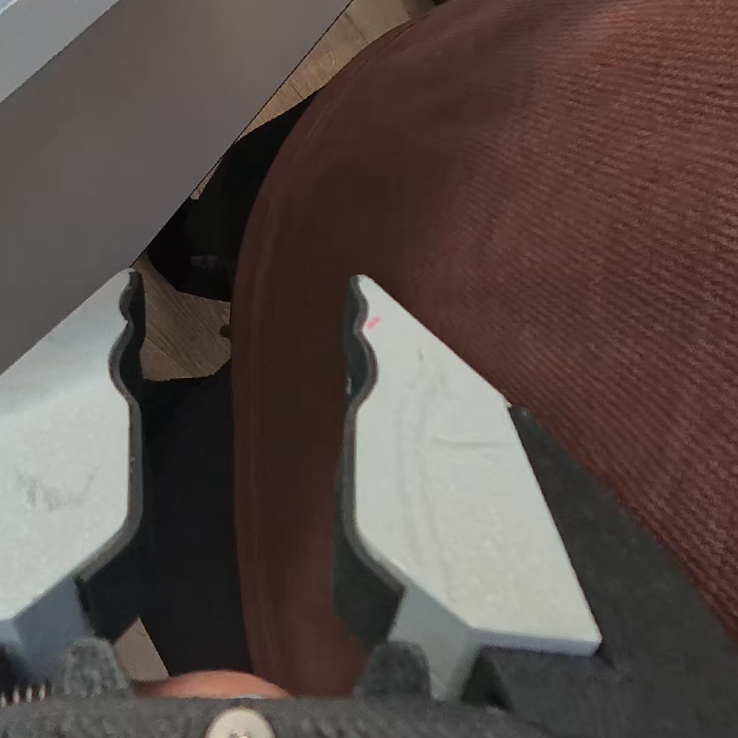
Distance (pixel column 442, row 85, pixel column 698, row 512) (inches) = 6.8
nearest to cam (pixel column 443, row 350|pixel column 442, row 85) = pixel column 443, row 350
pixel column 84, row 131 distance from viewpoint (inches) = 8.2
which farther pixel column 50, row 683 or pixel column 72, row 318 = pixel column 72, row 318
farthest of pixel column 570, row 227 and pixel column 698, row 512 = pixel column 570, row 227
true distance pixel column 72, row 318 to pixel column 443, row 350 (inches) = 2.7
